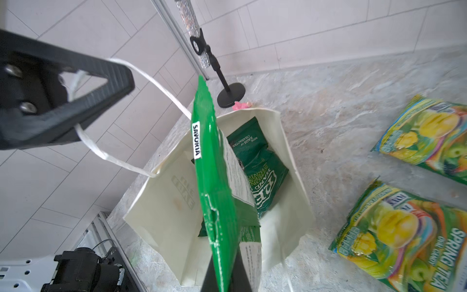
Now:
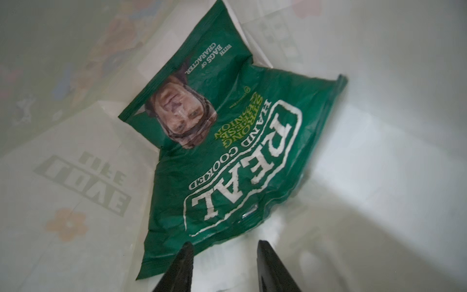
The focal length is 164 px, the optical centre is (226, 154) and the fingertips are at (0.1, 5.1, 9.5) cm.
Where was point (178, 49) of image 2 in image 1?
[230, 133]
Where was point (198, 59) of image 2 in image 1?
[240, 141]
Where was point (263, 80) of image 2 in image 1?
[270, 156]
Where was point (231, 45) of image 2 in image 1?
[257, 137]
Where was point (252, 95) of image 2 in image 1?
[264, 164]
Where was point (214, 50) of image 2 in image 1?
[248, 138]
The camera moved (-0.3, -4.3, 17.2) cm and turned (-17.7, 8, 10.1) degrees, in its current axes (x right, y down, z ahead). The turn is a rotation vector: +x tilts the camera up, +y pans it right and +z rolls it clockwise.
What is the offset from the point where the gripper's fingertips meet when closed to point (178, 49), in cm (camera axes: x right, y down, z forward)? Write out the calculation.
In image 1: (230, 133)
Lens distortion: small, but non-square pixels can throw off triangulation
Estimated depth: about 17.8 cm
Right of the camera: about -5.3 cm
Down from the camera: about -10.7 cm
Offset = (right, down, depth) - fingertips = (-5.3, -10.7, 17.8) - (0.1, 5.1, 9.5) = (-5.4, -15.8, 8.3) cm
If I closed now, would that point be between the fingertips? no
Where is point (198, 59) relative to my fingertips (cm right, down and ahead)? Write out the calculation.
In image 1: (240, 141)
Lens distortion: small, but non-square pixels can throw off triangulation
Estimated depth: about 18.5 cm
Right of the camera: about -3.1 cm
Down from the camera: about -10.0 cm
Offset = (right, down, depth) - fingertips = (-3.1, -10.0, 18.5) - (0.1, 5.1, 9.5) = (-3.2, -15.1, 9.0) cm
If I closed now, would that point be between the fingertips? no
